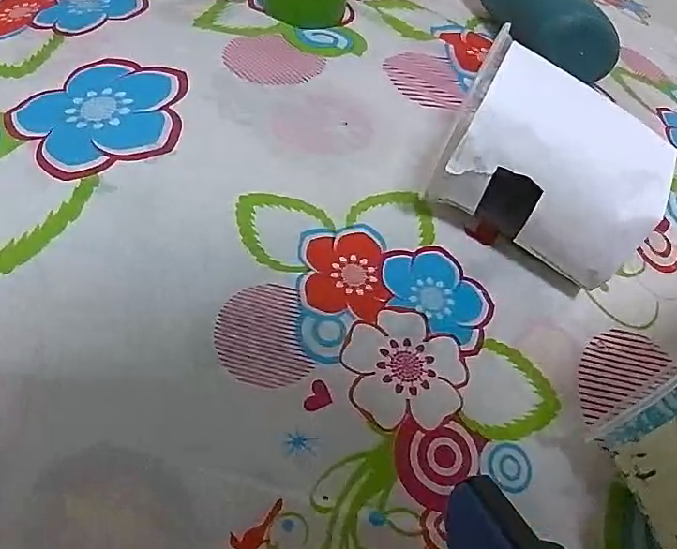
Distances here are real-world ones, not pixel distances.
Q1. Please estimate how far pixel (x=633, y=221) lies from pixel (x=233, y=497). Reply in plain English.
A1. Around 6.0 inches.

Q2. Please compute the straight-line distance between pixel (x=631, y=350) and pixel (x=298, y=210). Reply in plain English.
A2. Somewhere around 5.5 inches.

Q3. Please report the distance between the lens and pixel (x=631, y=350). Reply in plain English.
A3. About 8.0 inches from the camera.

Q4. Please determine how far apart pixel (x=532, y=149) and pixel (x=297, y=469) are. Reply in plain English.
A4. Estimated: 4.9 inches.

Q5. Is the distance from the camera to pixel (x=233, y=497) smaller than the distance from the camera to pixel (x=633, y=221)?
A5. Yes.

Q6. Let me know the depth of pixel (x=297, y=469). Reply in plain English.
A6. Around 6.0 inches.

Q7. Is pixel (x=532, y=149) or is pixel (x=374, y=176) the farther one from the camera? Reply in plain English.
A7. It would be pixel (x=374, y=176).

